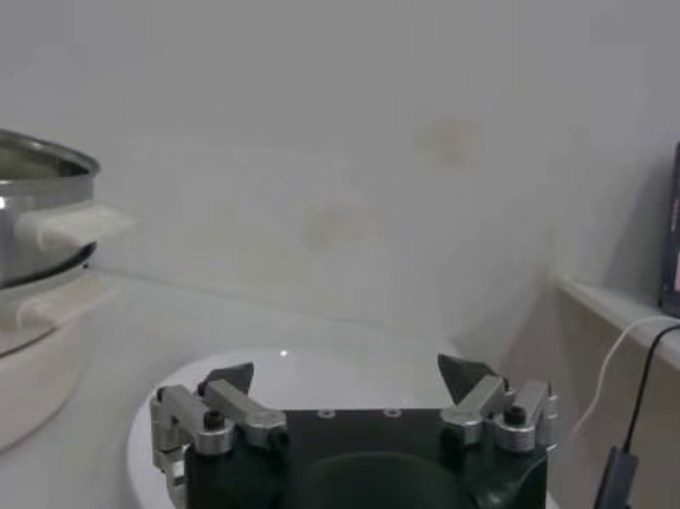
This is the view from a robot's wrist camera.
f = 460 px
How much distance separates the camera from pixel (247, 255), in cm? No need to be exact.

about 72 centimeters

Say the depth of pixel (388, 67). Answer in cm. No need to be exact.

about 66 centimeters

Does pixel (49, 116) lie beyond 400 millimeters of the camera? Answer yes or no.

yes

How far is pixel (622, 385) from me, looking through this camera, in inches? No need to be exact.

about 26 inches

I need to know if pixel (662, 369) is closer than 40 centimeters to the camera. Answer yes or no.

no

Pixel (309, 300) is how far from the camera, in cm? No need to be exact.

about 74 centimeters

